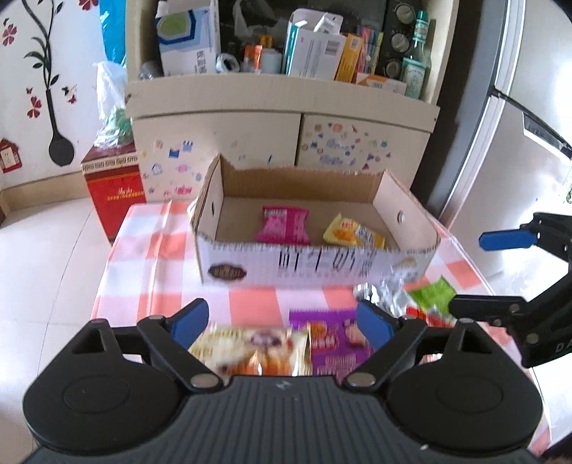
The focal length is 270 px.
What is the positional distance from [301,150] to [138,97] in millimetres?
274

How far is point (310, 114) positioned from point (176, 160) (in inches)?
8.84

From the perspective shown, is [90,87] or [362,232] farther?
[90,87]

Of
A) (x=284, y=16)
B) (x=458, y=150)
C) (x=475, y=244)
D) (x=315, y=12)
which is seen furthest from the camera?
(x=475, y=244)

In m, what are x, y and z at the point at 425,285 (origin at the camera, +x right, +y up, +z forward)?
(0.201, -0.064, 0.335)

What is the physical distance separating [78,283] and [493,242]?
0.865 metres

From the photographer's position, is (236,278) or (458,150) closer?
(236,278)

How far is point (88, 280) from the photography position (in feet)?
1.946

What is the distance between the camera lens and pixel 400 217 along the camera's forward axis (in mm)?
378

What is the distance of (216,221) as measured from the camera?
0.364 m

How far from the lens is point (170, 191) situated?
0.427 m

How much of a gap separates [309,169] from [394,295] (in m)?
0.241

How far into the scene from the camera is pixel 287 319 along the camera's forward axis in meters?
0.282

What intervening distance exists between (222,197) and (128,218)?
0.547 ft

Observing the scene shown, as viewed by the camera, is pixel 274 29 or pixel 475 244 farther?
pixel 475 244

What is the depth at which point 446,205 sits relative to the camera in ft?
1.679

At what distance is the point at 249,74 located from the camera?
0.323 metres

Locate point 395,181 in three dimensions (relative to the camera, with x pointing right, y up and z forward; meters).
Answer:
(0.180, 0.095, 0.396)

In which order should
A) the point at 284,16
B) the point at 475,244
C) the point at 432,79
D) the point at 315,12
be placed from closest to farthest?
the point at 315,12, the point at 284,16, the point at 432,79, the point at 475,244

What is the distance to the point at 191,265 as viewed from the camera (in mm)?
324

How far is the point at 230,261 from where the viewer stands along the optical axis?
273 mm

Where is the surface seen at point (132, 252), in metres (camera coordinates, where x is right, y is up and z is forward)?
(-0.209, -0.016, 0.328)

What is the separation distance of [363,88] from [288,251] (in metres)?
0.300
